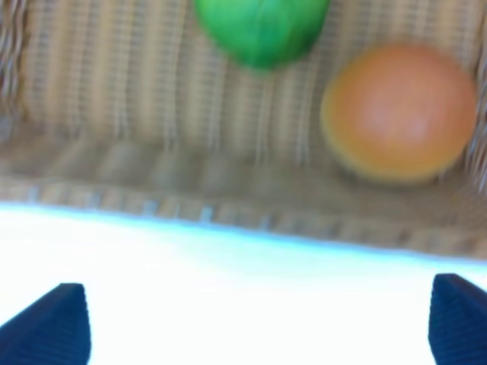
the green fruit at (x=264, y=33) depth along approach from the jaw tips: 102 millimetres
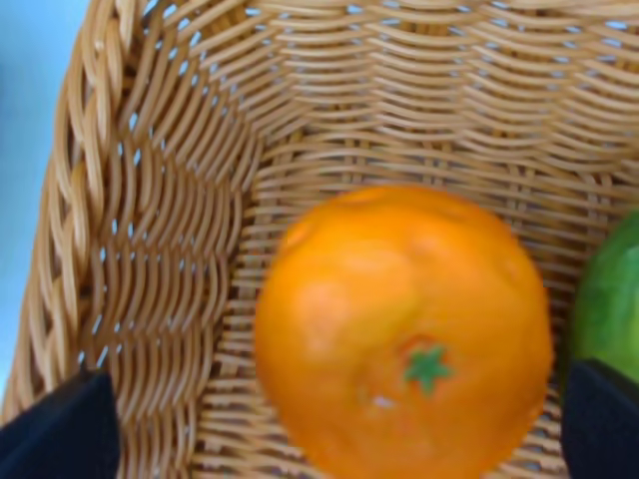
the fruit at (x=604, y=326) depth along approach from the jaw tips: 30 millimetres
